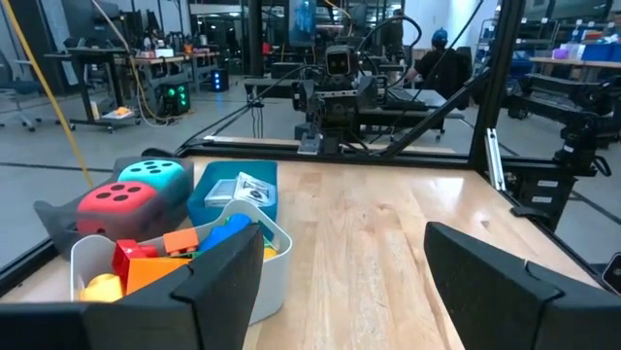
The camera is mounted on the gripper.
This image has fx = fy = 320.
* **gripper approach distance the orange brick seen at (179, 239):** 8 inches.
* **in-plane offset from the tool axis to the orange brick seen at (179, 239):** 6 inches to the left, 5 inches down.
